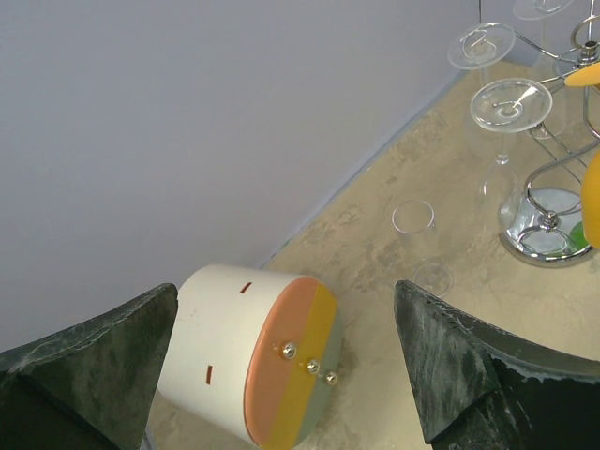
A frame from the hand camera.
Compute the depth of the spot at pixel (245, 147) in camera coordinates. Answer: 25.6in.
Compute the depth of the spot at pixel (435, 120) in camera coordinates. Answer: 32.8in.
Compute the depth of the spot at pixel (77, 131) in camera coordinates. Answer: 19.2in.
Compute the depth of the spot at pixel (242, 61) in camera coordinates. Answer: 22.5in.
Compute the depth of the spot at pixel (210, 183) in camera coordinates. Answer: 25.4in.
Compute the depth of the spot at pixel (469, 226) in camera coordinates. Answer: 26.2in.
